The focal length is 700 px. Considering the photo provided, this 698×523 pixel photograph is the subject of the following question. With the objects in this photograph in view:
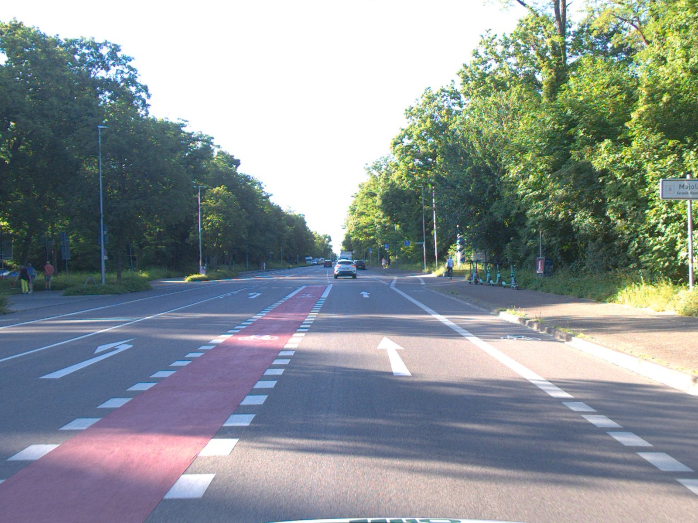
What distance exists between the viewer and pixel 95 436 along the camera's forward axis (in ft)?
20.6

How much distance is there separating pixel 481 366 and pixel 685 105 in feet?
59.4

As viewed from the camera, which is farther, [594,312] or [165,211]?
[165,211]

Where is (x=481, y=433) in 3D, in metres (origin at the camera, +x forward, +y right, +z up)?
(6.32, 1.20, -1.48)

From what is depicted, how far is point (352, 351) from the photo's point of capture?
1195cm

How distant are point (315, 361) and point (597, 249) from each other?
16846mm

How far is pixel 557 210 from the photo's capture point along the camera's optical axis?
2504cm

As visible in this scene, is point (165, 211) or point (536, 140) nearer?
point (536, 140)

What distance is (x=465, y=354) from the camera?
1151 centimetres

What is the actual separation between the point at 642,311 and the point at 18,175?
113ft

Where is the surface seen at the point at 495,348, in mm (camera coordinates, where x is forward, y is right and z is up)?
(12530, 2626, -1478)

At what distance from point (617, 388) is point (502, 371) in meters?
1.72

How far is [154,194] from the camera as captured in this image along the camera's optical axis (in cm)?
3943

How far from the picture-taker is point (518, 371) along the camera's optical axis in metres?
9.91

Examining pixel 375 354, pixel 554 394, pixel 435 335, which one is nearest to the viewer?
pixel 554 394

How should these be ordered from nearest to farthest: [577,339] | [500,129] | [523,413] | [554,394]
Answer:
[523,413]
[554,394]
[577,339]
[500,129]

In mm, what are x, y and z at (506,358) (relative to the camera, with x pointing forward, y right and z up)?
(11249, 2527, -1487)

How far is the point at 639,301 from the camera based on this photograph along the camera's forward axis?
18.8m

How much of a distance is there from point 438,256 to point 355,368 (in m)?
69.3

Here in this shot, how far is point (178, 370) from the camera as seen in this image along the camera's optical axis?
10080 mm

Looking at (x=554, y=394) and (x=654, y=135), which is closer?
(x=554, y=394)

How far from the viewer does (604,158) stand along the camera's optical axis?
22.9 m

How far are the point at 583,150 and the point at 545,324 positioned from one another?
33.8 ft
